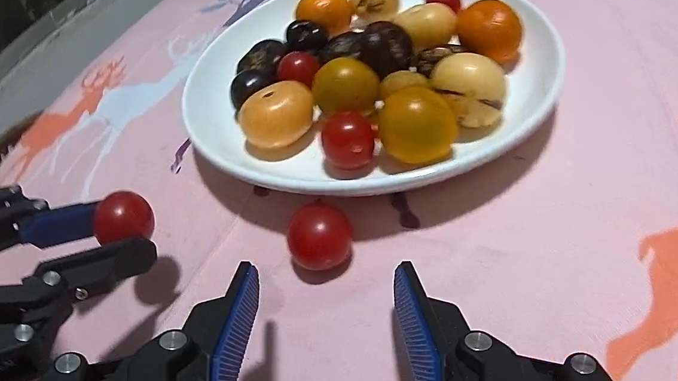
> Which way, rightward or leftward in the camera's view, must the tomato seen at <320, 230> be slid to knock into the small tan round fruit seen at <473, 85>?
rightward
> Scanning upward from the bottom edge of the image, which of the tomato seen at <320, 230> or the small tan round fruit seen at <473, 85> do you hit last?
the small tan round fruit
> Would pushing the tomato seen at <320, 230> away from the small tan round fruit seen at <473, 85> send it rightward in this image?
no
